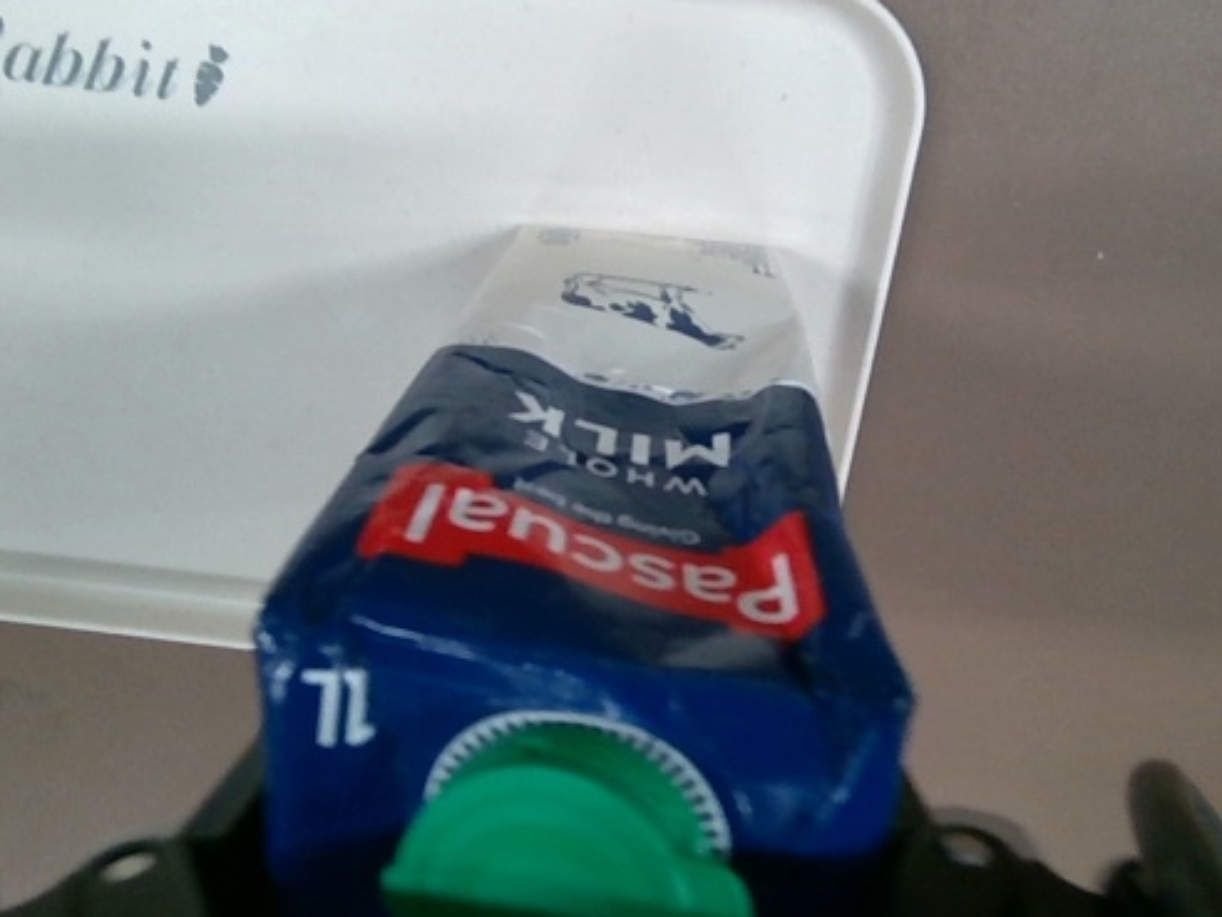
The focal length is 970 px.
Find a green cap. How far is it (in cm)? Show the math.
Position in the image: (560, 853)
Opposite edges: (398, 847), (711, 847)
Size in pixels = 711 - 398 = 313 px
True size ≈ 3.1 cm
Distance = focal length * true size / size in pixels = 970 * 3.1 / 313 = 9.6 cm
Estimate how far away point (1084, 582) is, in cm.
31.3
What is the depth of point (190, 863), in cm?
11.1
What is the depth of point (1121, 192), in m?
0.274
